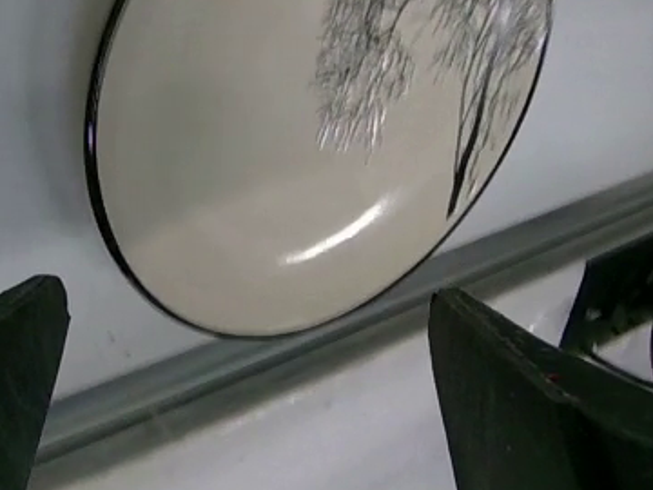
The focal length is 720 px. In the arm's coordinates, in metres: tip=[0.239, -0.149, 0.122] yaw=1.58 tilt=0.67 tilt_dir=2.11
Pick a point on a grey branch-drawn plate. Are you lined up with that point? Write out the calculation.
Grey branch-drawn plate: at (321, 53)
Going straight down, the gripper lands at: (78, 130)
Offset right in the picture ≈ 0.103 m
Offset up in the picture ≈ -0.001 m
Picture right, in the arm's axes = (cos(yaw), sin(yaw)) = (cos(1.58), sin(1.58)) = (-0.009, 1.000)
Picture up, in the arm's axes = (-sin(yaw), cos(yaw)) = (-1.000, -0.009)
Move = offset right × picture right + offset up × picture up = 0.103 × (-0.009, 1.000) + (-0.001) × (-1.000, -0.009) = (0.000, 0.103) m
Target = tip + move = (0.239, -0.149) + (0.000, 0.103) = (0.239, -0.046) m
Length of the move = √(0.000² + 0.103²) = 0.103 m
Lined up (within 0.02 m)? 0.103 ≥ 0.02, so no
